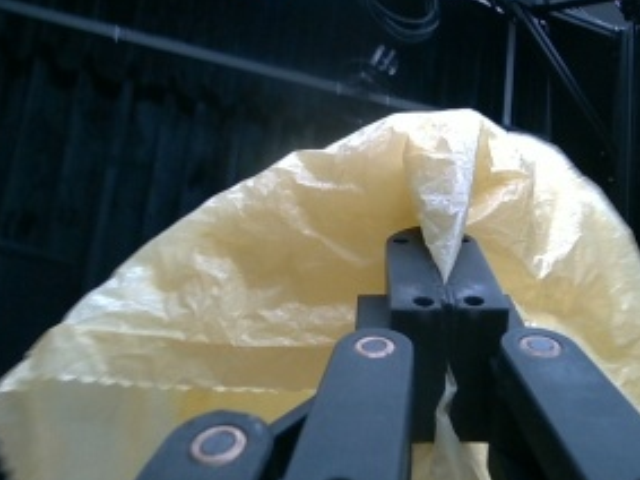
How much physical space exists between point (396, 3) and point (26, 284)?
5.888ft

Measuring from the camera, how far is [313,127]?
220.9cm

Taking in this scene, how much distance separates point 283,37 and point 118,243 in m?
1.137

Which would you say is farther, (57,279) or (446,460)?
(57,279)

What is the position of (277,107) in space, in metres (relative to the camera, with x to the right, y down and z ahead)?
(-0.180, -0.582, 2.194)

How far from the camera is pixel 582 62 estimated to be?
5.069ft

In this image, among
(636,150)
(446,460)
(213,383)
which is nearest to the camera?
(446,460)

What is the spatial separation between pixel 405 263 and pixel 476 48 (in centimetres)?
249.4

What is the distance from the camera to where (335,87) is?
2.195 metres

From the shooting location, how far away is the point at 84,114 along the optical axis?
2039 mm

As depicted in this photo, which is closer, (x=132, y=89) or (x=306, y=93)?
(x=132, y=89)

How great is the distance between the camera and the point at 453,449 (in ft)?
0.266

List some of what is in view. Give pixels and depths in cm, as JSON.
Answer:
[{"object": "yellow bag", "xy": [238, 309], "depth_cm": 13.6}]

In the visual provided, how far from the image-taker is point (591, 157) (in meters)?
1.517

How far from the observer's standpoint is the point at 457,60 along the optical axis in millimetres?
2276

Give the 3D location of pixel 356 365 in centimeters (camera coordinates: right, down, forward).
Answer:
(0.5, 1.8, 7.0)

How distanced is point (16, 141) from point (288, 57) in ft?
3.658

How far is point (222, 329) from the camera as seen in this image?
5.21 inches
